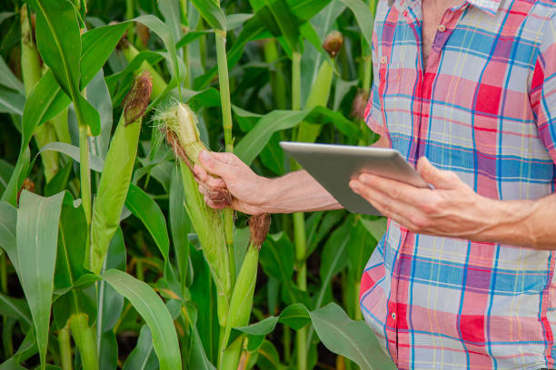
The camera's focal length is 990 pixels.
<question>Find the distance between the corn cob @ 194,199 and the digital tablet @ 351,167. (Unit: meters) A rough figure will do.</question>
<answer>I'd say 0.33 meters.</answer>
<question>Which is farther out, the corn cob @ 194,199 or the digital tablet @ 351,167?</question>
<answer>The corn cob is farther.</answer>
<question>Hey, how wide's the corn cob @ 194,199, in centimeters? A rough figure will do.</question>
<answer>About 6 centimeters.</answer>
